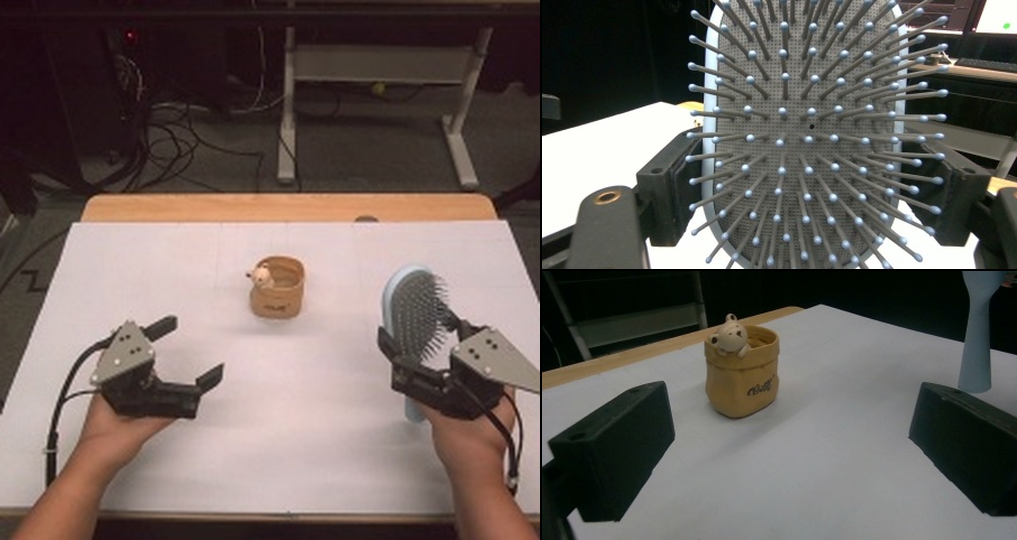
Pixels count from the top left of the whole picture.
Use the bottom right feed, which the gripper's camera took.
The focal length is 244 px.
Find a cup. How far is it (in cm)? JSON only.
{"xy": [741, 376], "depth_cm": 23.5}
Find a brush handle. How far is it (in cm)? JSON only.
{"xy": [978, 338], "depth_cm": 24.1}
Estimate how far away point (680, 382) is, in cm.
32.0
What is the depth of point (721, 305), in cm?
218.8
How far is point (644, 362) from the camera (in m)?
0.360
